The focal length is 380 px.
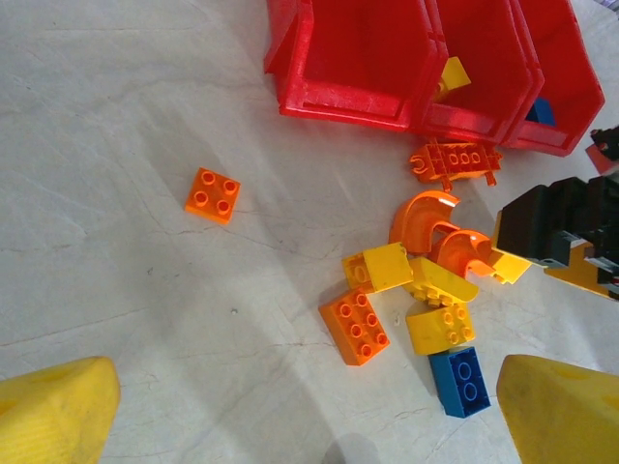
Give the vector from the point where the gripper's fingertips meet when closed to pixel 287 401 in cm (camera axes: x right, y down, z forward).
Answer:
(-1.2, 7.9, 16.4)

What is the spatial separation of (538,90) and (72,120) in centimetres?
39.3

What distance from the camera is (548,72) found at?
1.469 feet

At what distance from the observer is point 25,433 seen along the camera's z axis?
64 millimetres

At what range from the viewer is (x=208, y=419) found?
9.19 inches

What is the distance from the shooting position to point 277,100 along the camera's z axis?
0.32 meters

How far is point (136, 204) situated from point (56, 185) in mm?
47

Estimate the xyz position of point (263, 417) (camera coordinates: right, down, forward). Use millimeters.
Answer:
(-26, 121, 248)

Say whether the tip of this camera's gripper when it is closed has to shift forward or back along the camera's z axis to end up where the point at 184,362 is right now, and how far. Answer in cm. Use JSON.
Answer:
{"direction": "forward", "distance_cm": 14.4}

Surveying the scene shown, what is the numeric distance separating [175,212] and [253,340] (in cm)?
10.3

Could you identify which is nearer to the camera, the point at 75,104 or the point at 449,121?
the point at 75,104

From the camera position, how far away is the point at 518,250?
282 mm

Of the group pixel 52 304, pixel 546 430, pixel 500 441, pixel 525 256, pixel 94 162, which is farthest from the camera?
pixel 500 441

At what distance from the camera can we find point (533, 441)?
3.22 inches

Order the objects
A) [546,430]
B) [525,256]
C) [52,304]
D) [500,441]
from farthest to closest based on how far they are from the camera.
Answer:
1. [500,441]
2. [525,256]
3. [52,304]
4. [546,430]

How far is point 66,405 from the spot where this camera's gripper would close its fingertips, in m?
0.05

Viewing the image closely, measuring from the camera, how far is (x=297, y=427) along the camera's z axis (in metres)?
0.26

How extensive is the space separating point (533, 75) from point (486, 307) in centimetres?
22.3

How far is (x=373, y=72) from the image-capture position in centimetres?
35.5

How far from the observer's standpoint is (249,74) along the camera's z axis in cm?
31.4

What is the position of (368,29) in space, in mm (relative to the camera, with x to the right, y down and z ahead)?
(63, -197, 365)

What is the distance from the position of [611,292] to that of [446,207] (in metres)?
0.14

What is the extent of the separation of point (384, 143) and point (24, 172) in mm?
282

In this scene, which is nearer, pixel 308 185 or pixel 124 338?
pixel 124 338

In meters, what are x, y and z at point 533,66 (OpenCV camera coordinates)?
(0.216, -0.157, 0.353)

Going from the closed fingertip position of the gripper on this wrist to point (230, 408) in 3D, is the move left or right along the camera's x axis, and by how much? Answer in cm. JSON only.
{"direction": "left", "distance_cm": 4.7}

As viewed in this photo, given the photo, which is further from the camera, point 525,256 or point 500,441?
point 500,441
